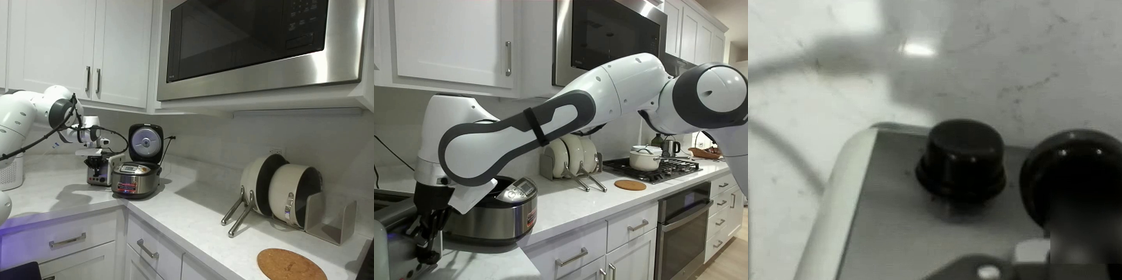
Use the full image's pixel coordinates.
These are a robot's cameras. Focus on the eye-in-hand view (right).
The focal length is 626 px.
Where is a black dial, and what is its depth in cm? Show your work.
Position in the image: (963, 161)
Edges: (925, 147), (1006, 179)
Size in pixels = √((1006 − 925)² + (179 − 147)²) = 87 px
Actual size ≈ 2.8 cm
Distance from the camera = focal length × actual size / size in pixels = 626 × 2.8 / 87 = 20.1 cm
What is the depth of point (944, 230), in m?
0.186
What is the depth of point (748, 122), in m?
0.250
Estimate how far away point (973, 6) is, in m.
0.223
